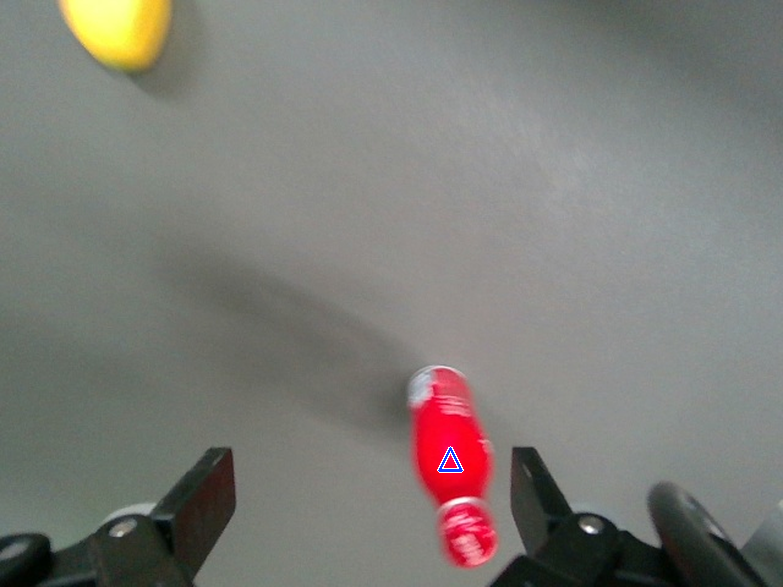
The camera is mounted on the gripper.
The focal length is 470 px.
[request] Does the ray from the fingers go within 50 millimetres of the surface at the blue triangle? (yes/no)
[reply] no
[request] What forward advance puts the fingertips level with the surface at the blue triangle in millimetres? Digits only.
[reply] 121
